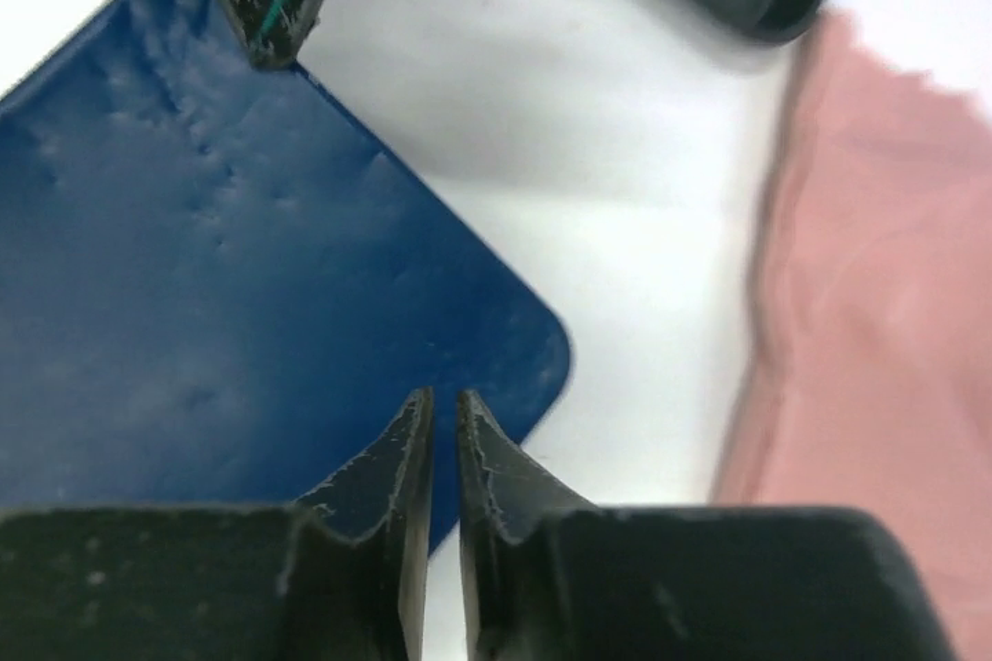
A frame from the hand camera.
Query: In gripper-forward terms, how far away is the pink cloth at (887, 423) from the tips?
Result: 0.082 m
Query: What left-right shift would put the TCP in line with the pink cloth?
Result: right: 0.239 m
